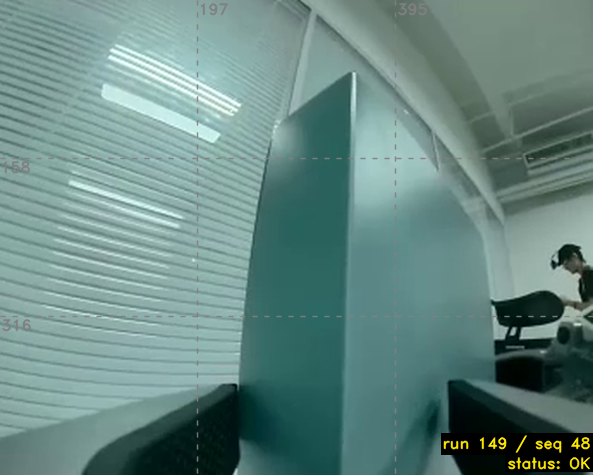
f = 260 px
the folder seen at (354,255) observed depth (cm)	6
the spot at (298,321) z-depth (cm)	7
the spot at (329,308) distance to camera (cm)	6
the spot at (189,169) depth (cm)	55
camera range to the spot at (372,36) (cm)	128
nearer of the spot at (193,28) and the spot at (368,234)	spot at (368,234)
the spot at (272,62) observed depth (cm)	77
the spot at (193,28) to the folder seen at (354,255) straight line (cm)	88
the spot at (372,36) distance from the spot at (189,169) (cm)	142
